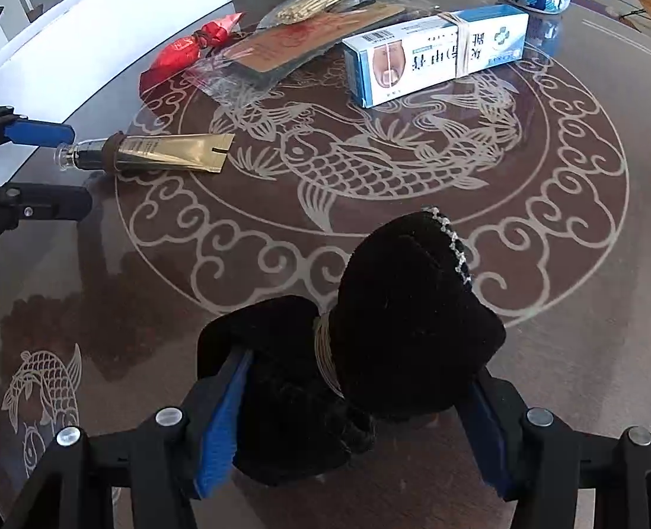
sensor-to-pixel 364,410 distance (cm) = 10.0
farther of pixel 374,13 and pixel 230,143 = pixel 374,13
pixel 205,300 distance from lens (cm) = 15.7
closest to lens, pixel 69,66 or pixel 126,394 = pixel 126,394
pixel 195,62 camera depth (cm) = 28.0
